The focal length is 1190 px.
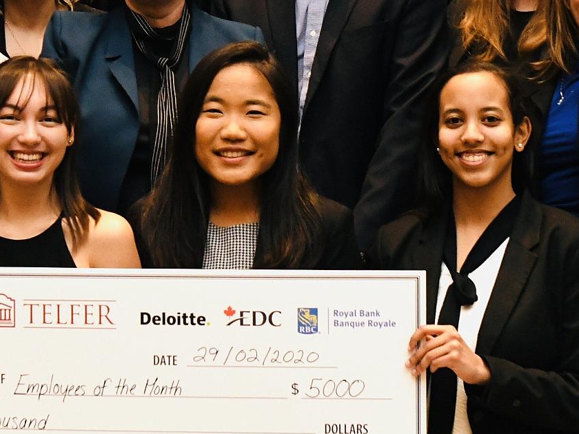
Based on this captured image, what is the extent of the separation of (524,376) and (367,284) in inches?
14.3

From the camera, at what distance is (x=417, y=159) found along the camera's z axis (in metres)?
3.12

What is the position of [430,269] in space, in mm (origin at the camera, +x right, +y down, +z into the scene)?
(288, 106, 2467)

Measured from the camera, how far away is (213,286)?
223cm

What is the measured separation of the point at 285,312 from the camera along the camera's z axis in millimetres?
2232

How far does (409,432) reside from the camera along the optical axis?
7.26ft

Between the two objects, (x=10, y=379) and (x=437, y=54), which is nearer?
(x=10, y=379)

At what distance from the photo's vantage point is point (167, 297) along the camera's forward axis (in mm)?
2226

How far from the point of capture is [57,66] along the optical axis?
2702 millimetres

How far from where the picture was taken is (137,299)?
222cm

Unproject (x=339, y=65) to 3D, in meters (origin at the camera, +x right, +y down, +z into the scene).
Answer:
(0.13, -0.41, 3.22)

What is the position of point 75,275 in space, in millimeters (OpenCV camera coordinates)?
(-403, 112, 2216)

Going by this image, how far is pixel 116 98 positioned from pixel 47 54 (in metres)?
0.25

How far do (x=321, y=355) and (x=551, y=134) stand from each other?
106 centimetres

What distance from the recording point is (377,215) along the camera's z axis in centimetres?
303

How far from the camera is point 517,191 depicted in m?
2.63

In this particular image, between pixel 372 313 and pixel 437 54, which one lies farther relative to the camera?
pixel 437 54

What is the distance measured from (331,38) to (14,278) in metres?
1.34

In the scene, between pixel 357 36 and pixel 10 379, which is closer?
pixel 10 379

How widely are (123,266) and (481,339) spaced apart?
2.49 ft

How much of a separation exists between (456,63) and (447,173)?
694 mm
